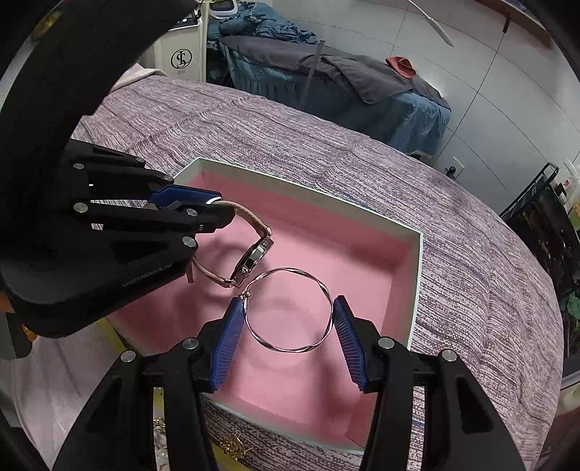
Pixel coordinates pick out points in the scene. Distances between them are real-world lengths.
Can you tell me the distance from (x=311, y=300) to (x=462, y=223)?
0.712 ft

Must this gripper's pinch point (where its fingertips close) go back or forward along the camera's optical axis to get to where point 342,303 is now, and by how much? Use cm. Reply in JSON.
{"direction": "back", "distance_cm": 2.0}

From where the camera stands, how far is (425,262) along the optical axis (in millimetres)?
185

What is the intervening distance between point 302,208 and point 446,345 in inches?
6.64

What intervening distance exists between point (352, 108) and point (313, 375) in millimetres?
755

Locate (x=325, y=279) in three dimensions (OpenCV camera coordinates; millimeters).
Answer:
(28, 28, 172)

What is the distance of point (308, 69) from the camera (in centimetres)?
63.4

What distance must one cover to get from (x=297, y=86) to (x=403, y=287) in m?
0.904

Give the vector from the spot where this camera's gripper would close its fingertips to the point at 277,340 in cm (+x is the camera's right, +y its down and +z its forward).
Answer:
(-0.9, 3.0, 1.4)

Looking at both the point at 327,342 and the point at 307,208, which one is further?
the point at 307,208

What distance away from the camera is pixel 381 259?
0.177 m

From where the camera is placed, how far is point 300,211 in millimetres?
178

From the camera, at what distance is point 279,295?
16.2 centimetres

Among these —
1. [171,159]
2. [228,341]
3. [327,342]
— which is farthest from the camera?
[171,159]

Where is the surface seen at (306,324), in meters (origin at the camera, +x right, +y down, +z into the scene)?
(0.012, 0.057, 0.151)

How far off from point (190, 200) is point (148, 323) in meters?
0.098

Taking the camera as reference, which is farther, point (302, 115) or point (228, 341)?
point (302, 115)

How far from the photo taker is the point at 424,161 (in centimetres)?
87.2

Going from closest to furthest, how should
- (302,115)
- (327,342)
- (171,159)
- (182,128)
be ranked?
(327,342), (171,159), (182,128), (302,115)

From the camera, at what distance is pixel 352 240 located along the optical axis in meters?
0.177

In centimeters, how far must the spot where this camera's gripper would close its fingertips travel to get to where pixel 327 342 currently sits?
4.3

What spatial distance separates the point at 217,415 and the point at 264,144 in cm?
29.2

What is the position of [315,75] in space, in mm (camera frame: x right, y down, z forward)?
(89, -580, 600)

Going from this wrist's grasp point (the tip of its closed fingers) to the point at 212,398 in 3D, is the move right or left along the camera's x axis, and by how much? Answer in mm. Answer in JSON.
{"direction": "left", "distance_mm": 36}

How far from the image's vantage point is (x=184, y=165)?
0.232 metres

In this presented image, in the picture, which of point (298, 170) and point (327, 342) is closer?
point (327, 342)

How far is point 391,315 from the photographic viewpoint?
14.1 centimetres
